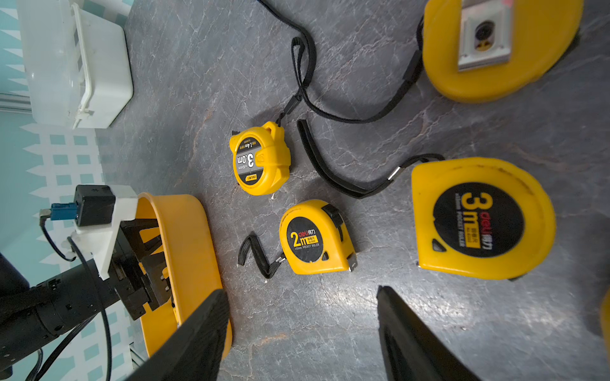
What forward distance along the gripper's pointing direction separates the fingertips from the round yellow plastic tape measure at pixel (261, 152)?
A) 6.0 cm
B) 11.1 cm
B
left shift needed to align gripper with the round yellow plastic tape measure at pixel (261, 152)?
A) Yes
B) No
A
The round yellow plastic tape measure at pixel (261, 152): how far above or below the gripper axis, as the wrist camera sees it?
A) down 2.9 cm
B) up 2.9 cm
B
